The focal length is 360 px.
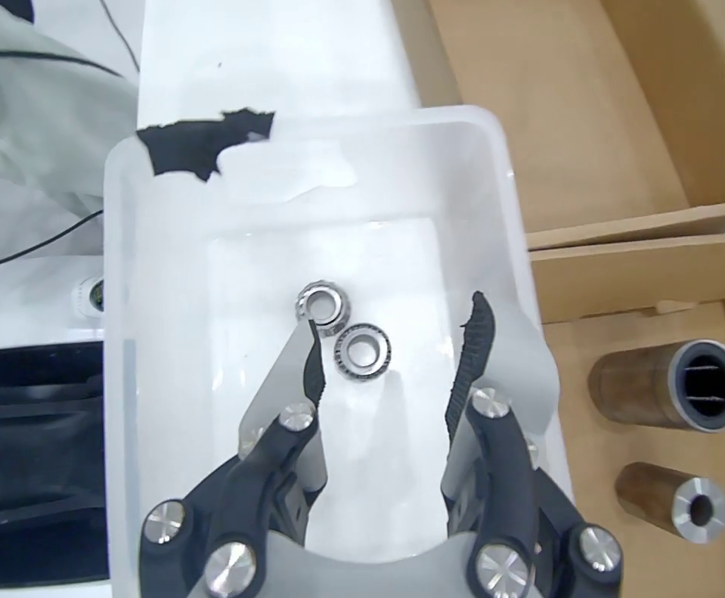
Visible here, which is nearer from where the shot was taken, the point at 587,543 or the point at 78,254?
the point at 587,543

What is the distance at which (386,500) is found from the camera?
22.8 cm

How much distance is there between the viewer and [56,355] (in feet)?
1.655

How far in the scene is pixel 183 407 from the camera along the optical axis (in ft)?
0.798

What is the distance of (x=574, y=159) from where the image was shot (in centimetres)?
28.0

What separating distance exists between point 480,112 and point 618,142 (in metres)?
0.184

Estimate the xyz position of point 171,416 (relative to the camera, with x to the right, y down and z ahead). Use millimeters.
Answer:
(-128, 78, 242)

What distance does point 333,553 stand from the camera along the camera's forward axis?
22.1 centimetres

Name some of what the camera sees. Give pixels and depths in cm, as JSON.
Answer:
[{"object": "bin", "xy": [500, 165], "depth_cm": 17.8}]

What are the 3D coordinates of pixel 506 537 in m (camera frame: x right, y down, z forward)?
(0.025, 0.041, 0.057)

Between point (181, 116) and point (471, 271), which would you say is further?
point (181, 116)

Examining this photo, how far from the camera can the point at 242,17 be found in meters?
0.323

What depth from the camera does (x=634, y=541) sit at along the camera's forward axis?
0.699 ft

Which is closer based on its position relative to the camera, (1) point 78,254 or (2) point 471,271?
(2) point 471,271

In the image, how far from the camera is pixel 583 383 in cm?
24.0

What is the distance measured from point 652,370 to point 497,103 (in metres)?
0.233

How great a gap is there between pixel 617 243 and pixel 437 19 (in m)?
0.255

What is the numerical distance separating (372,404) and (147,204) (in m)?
0.180
